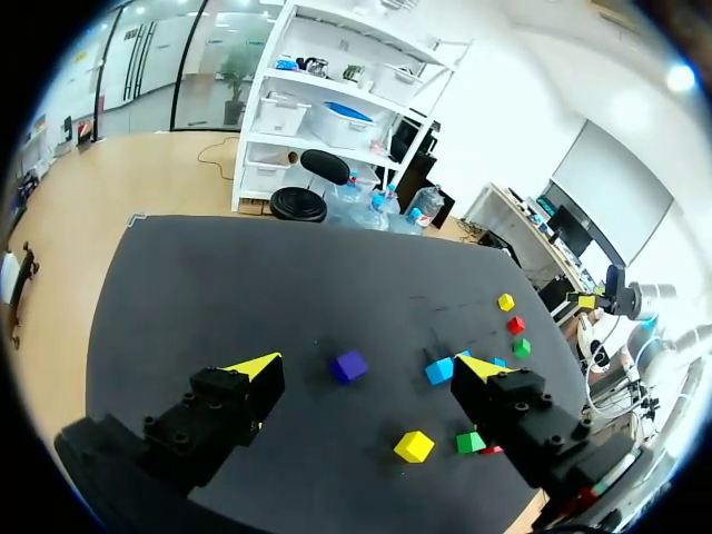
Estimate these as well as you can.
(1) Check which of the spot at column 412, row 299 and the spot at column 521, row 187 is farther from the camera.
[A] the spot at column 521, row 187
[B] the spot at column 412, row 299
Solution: A
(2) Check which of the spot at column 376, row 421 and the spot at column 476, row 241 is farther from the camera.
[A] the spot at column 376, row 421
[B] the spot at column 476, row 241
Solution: B
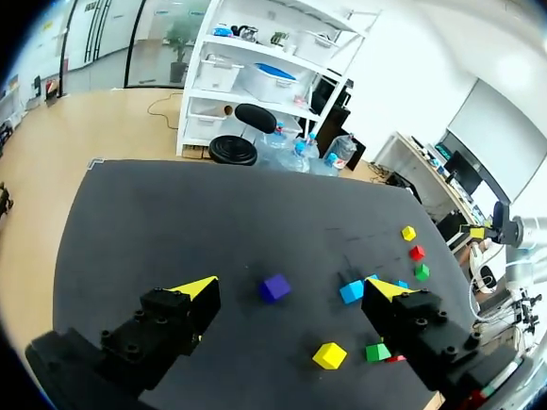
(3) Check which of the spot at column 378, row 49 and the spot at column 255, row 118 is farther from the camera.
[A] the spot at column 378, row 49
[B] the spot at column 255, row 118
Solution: A
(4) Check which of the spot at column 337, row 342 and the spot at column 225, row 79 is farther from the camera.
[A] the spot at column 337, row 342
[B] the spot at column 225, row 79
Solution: B
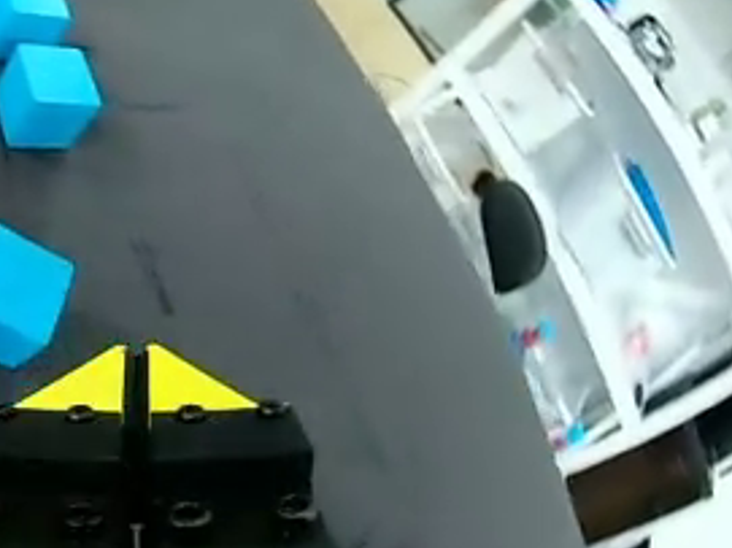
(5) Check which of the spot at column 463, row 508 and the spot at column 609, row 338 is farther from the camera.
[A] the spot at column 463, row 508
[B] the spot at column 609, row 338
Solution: B
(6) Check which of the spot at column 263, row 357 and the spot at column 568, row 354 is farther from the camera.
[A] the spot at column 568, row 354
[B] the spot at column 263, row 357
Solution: A
